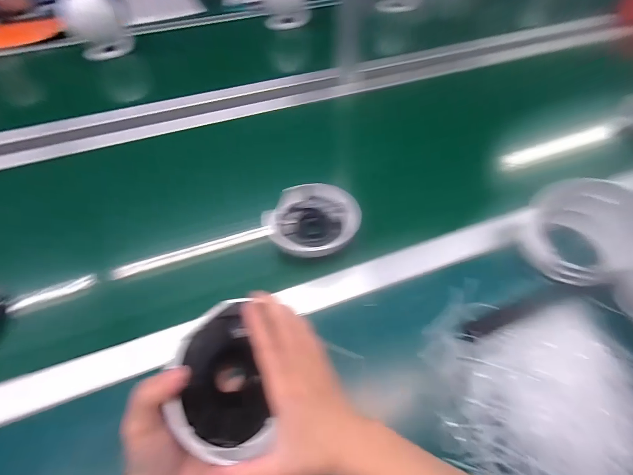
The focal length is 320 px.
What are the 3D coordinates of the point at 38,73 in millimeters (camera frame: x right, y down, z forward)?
(-993, -588, 1136)

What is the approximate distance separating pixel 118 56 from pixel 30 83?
23.49 inches

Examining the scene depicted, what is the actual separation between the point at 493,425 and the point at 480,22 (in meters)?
1.438

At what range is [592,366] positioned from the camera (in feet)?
1.099

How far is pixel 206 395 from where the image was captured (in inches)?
9.96

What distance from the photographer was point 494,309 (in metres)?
0.381

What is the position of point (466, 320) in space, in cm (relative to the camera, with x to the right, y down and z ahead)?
(17.8, 9.8, 37.6)

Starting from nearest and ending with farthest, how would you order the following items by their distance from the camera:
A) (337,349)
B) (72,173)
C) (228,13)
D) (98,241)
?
1. (337,349)
2. (228,13)
3. (72,173)
4. (98,241)

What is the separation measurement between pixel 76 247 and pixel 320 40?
1217mm

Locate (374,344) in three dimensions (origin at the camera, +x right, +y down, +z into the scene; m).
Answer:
(0.067, 0.123, 0.365)

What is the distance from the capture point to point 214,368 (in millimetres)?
266

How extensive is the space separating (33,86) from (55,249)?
59.2 centimetres

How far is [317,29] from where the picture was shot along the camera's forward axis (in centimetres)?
96.7

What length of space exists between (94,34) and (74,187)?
2.128 feet

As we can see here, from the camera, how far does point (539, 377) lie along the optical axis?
328 millimetres

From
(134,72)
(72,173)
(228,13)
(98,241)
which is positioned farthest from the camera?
(98,241)

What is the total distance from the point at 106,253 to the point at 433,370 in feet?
4.849

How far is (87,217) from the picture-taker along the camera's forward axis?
51.72 inches

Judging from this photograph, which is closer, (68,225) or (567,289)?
(567,289)

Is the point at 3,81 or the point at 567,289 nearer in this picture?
the point at 567,289

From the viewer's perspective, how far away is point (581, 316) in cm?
37.3

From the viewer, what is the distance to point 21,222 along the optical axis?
106.7cm

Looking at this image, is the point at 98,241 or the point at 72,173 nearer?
the point at 72,173
